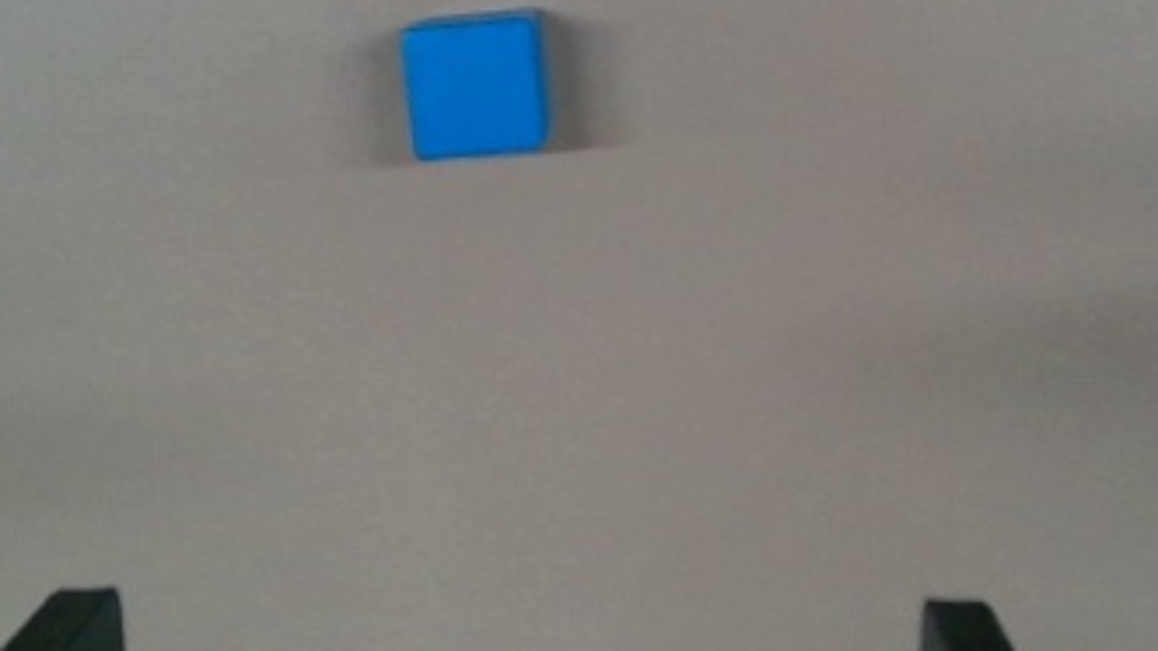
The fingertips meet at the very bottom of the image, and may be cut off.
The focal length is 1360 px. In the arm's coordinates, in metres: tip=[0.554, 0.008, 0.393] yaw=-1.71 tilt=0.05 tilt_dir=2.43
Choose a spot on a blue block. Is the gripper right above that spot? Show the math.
Blue block: pixel (474, 78)
Where the gripper would land: (616, 135)
Gap right in the image ~ -0.051 m
Gap up in the image ~ 0.030 m
Image right, in the arm's axes = (cos(yaw), sin(yaw)) = (cos(-1.71), sin(-1.71)) = (-0.139, -0.990)
Image up, in the arm's axes = (-sin(yaw), cos(yaw)) = (0.990, -0.139)
Move = gap right * image right + gap up * image up = -0.051 * (-0.139, -0.990) + 0.030 * (0.990, -0.139) = (0.037, 0.046) m
New position = tip + move = (0.554, 0.008) + (0.037, 0.046) = (0.591, 0.054) m
Length of the move = sqrt(0.037**2 + 0.046**2) = 0.059 m
Lined up (within 0.02 m)? 0.059 >= 0.02, so no
